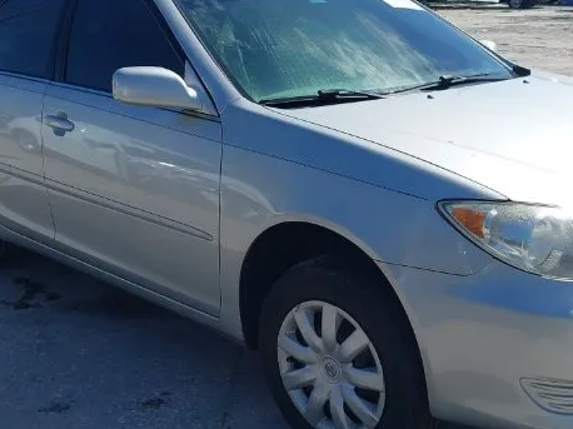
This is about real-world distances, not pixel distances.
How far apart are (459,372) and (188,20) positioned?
1.85m

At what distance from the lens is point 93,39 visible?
13.6ft

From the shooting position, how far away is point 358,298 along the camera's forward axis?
9.33ft

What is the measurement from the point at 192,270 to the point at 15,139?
54.6 inches

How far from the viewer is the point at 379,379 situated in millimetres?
2884

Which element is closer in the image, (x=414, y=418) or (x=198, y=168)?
(x=414, y=418)

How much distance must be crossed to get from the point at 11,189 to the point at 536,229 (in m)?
2.84

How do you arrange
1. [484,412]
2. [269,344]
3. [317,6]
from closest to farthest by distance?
[484,412] < [269,344] < [317,6]

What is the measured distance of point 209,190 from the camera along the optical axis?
3.33 metres

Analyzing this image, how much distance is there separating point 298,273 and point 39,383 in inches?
56.6

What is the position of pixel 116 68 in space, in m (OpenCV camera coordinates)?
(-0.72, -0.62, 3.93)

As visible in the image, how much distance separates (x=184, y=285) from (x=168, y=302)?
0.17m

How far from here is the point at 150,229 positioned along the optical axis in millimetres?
3649

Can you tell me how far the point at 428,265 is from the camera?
8.68 ft

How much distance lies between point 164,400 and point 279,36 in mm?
1536

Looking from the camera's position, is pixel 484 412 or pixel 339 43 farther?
pixel 339 43

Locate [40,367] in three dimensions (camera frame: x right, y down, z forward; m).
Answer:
(-1.06, 0.66, 4.03)

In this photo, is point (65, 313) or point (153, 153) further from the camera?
point (65, 313)

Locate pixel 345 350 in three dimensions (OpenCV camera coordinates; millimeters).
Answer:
(195, 446, 2972)

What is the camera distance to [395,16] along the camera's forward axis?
13.7ft

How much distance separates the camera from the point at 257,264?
3293 mm

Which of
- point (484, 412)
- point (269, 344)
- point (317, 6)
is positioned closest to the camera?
point (484, 412)

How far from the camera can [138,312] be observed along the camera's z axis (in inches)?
182
